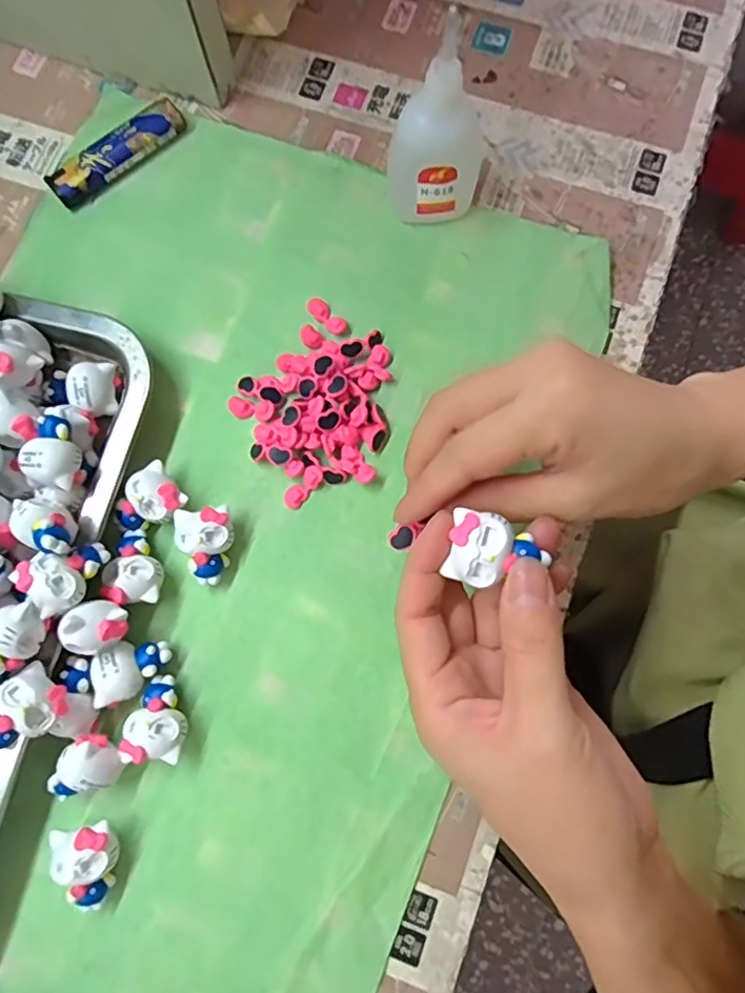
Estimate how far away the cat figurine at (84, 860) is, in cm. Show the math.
Opposite edges: (84, 826), (84, 911)
Physical size ~ 3.5 cm
Size in the image = 911 - 826 = 85 px
Focal length ~ 590 px
Distance = focal length * physical size / size in the image = 590 * 3.5 / 85 = 24.3 cm
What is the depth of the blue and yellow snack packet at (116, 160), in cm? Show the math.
Opposite edges: (57, 197), (178, 108)
Physical size ~ 8.1 cm
Size in the image = sqrt((178 - 57)**2 + (197 - 108)**2) = 150 px
Distance = focal length * physical size / size in the image = 590 * 8.1 / 150 = 31.9 cm
